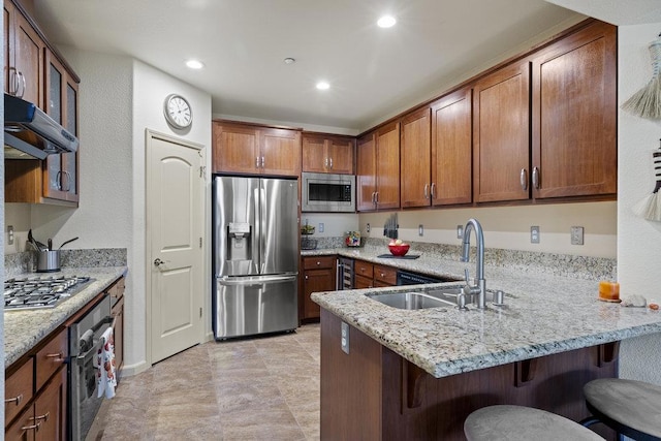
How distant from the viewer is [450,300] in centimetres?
192

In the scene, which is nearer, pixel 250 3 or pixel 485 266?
pixel 250 3

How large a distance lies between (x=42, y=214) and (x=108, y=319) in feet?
3.95

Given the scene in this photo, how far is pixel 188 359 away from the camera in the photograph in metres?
3.25

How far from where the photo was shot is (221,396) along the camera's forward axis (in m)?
2.59

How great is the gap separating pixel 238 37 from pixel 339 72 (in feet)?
3.18

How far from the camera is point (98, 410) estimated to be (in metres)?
2.03

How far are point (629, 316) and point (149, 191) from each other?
3233 millimetres

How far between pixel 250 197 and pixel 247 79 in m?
1.17

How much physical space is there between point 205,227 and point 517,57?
3.06 metres

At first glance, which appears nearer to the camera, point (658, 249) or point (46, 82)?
point (658, 249)

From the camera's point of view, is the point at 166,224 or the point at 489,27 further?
the point at 166,224

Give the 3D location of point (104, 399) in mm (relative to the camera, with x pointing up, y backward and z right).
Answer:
(-1210, -2441, -1528)

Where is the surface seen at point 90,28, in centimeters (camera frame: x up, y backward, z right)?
(133, -250, -166)

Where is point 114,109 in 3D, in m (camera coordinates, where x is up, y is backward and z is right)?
(0.89, -2.90, -1.74)

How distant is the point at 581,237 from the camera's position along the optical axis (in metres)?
2.29

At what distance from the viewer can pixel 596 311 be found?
145cm

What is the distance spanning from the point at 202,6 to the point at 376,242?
325cm

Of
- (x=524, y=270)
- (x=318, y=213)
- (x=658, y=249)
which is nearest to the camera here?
(x=658, y=249)

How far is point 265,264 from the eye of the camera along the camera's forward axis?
152 inches

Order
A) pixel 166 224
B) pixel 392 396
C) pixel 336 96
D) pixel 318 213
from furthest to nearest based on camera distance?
1. pixel 318 213
2. pixel 336 96
3. pixel 166 224
4. pixel 392 396

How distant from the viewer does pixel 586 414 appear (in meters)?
1.52

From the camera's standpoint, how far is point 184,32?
99.3 inches
